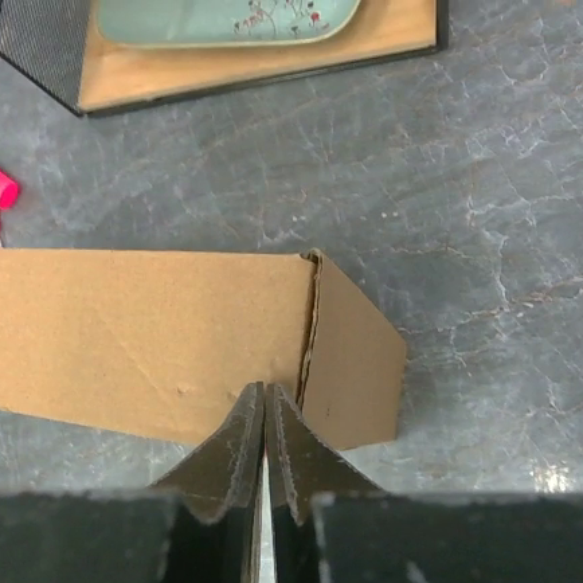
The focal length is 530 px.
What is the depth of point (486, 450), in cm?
29.2
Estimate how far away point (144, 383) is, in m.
0.167
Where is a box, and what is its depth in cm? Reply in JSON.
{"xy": [143, 343], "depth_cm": 17.0}
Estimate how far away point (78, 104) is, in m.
0.433
